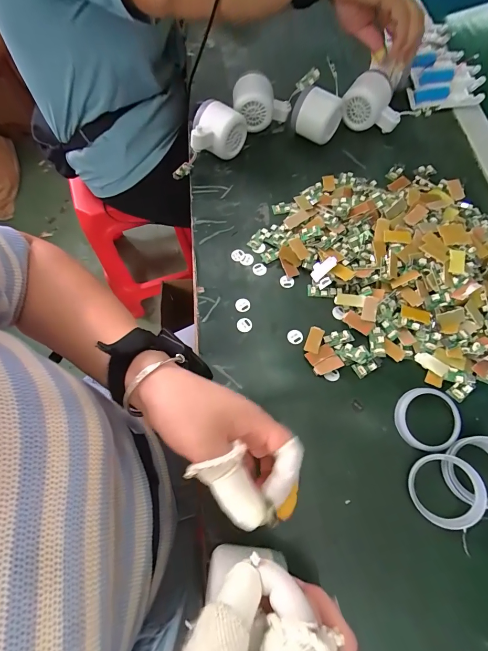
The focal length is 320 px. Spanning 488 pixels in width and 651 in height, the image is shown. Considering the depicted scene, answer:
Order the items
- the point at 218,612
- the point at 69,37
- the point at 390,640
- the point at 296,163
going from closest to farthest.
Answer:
the point at 218,612, the point at 390,640, the point at 296,163, the point at 69,37

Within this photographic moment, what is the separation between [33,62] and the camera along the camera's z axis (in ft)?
2.036

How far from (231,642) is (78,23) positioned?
0.744 m

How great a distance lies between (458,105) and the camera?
52.3 cm

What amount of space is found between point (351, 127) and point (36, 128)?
644 mm

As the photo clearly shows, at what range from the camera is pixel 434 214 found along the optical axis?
0.405 metres

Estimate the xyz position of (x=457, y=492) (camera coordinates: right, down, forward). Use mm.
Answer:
(195, 152, 295)

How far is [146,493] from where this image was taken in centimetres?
32.3

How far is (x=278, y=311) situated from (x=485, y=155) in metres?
0.418

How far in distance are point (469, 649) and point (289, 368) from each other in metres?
0.261

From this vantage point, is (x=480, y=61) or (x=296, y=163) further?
(x=480, y=61)

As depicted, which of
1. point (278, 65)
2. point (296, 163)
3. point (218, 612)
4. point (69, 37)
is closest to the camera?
point (218, 612)

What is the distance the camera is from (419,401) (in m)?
0.316

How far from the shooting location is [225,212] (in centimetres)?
42.9

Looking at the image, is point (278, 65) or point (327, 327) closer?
point (327, 327)

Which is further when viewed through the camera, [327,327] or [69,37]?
[69,37]

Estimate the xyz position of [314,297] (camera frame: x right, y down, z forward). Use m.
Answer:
(0.082, -0.032, 0.379)

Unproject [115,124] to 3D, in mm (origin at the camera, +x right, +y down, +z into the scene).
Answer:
(-247, -387, 625)

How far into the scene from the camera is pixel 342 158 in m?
0.481

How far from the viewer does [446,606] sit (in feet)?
0.880

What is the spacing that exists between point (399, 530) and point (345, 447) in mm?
80

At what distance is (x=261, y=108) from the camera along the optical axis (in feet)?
1.517

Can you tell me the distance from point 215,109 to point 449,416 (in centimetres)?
45.8
